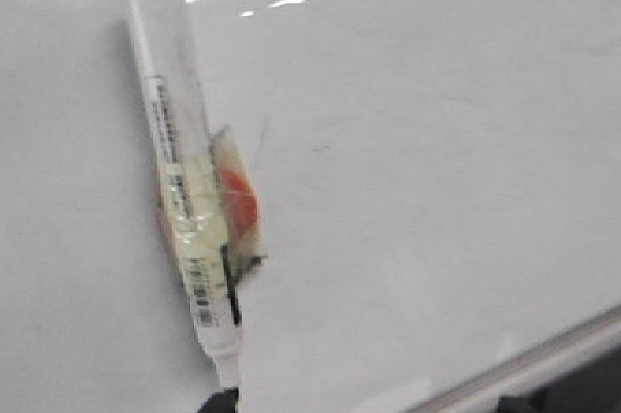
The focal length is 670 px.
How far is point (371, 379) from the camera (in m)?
0.263
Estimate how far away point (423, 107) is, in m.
0.233
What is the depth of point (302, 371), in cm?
25.1
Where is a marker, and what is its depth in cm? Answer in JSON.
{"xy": [160, 29], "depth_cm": 17.3}
